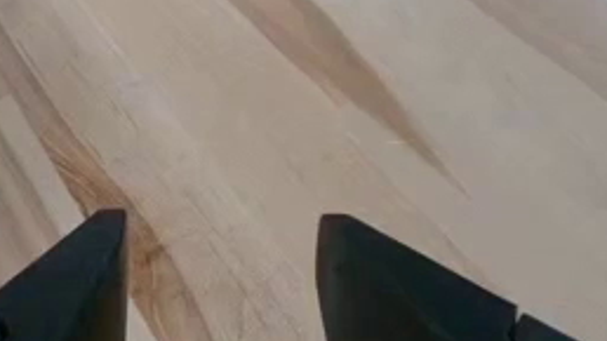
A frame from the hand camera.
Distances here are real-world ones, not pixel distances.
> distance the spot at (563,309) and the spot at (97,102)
~156 mm
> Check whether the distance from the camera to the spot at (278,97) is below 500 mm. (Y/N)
Y
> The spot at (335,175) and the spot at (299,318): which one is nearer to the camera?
the spot at (299,318)
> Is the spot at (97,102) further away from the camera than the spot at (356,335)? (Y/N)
Y
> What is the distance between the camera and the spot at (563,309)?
~226 mm
